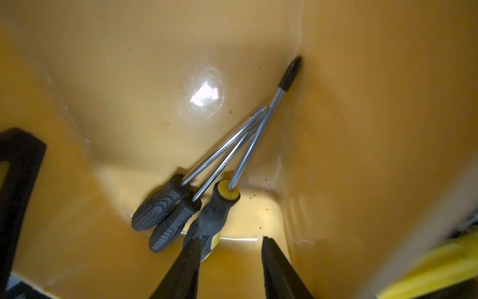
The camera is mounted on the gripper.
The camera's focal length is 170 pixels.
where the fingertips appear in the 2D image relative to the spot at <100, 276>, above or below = above
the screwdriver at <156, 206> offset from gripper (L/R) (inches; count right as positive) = -2.3
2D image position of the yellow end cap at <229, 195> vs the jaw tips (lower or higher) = higher
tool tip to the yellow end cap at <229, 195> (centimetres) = 3.1
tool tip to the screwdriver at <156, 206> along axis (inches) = 1.4
